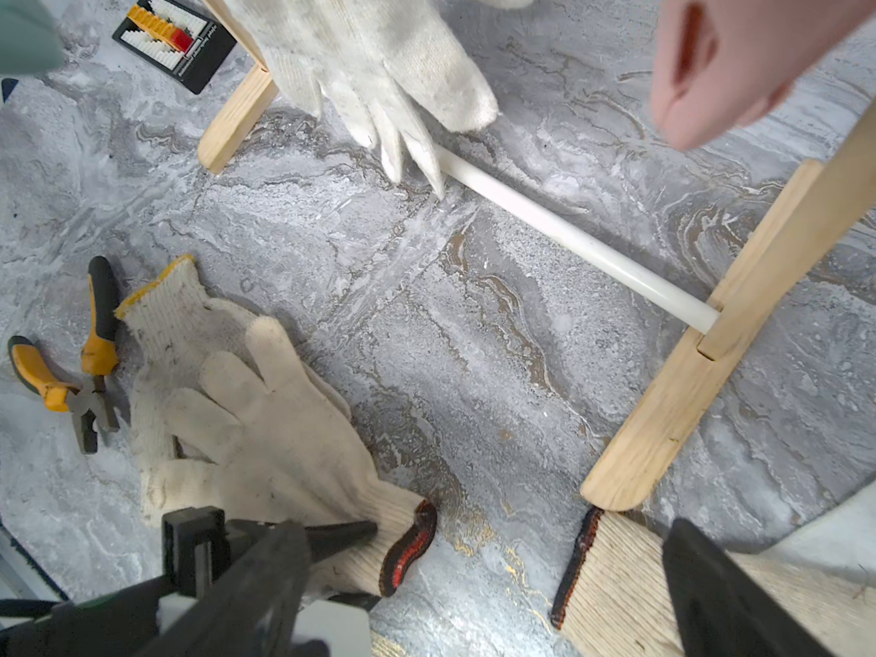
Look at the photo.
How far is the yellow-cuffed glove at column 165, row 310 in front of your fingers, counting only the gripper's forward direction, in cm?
24.5 cm

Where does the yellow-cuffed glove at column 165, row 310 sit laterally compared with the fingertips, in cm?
left by 26.8 cm

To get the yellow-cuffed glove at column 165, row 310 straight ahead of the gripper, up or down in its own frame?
down

